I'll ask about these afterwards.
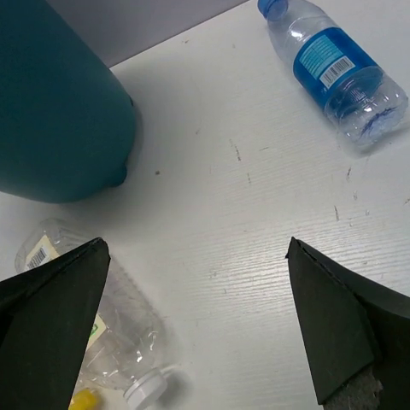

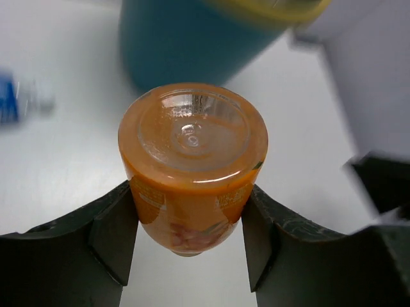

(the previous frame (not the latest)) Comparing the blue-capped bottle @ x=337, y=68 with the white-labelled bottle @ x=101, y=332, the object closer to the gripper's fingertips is the blue-capped bottle.
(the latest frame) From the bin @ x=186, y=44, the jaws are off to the right as seen in the photo.
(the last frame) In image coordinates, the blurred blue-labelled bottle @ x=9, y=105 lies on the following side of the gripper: left.
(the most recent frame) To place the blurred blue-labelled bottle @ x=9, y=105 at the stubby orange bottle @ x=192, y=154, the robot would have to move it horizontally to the right in the image.
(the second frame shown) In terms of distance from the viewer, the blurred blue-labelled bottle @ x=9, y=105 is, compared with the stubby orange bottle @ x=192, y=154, farther.
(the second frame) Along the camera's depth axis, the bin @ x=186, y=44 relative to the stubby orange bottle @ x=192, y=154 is farther.
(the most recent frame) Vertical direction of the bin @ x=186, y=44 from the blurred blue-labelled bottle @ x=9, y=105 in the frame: up
